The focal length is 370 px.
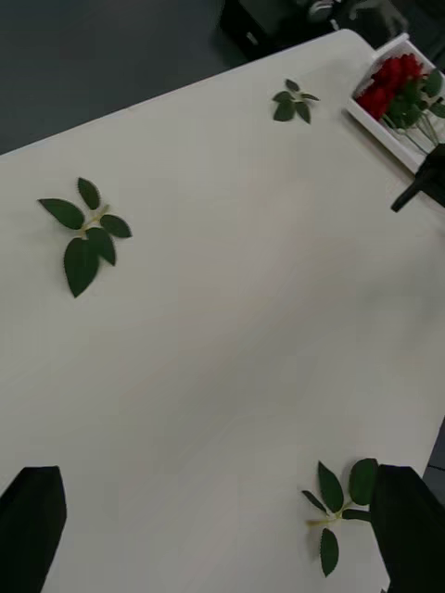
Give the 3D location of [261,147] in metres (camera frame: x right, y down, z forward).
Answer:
(0.079, -0.284, 0.689)

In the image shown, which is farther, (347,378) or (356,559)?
(347,378)

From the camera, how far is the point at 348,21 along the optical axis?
2.936 metres

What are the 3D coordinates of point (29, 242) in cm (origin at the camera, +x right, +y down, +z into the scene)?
(-23.3, -6.7, 44.0)

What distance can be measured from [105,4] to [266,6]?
94.2cm

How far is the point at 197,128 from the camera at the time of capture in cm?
64.2

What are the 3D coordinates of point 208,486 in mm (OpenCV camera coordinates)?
(-14, 213, 404)

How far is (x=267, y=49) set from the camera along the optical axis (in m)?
2.077

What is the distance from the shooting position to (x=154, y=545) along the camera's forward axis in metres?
0.362

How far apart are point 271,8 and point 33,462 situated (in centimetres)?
268.8

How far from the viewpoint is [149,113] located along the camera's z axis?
2.001 ft

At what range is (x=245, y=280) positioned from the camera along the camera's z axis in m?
0.544

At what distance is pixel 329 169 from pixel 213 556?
0.692 meters

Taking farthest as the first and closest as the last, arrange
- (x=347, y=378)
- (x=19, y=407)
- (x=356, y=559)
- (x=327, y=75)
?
(x=327, y=75), (x=347, y=378), (x=356, y=559), (x=19, y=407)

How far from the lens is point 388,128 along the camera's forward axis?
2.953ft

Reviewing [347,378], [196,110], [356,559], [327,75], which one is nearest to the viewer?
[356,559]

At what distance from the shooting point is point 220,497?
0.404 meters

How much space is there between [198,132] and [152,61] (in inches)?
64.09

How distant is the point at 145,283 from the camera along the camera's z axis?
47.8 cm

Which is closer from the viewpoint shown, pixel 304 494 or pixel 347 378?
pixel 304 494

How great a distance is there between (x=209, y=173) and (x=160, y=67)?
1.691m

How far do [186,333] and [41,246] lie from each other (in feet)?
0.685

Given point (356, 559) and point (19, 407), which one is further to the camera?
point (356, 559)
